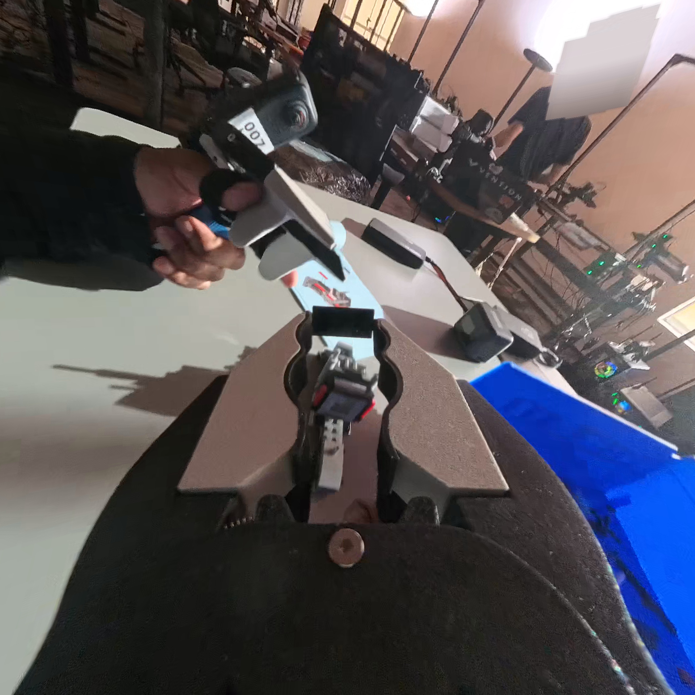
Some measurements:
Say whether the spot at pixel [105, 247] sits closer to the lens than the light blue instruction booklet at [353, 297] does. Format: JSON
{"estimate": true}
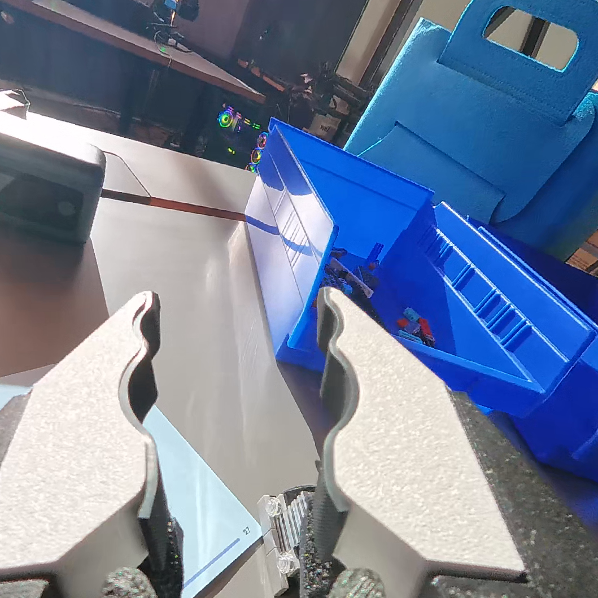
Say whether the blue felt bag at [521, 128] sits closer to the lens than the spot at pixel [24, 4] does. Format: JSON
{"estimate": true}
